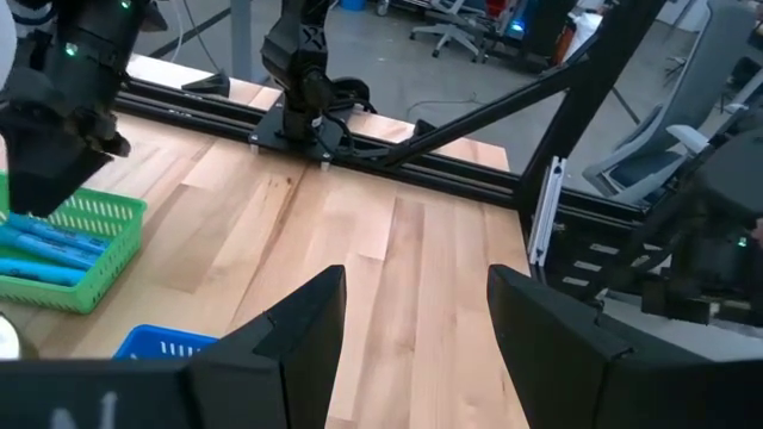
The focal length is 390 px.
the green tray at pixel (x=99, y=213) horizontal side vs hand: left
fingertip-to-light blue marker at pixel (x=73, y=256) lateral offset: 31.3 cm left
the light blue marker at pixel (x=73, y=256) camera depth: 37.1 cm
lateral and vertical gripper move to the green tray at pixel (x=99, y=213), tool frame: 30.5 cm left, 7.5 cm down
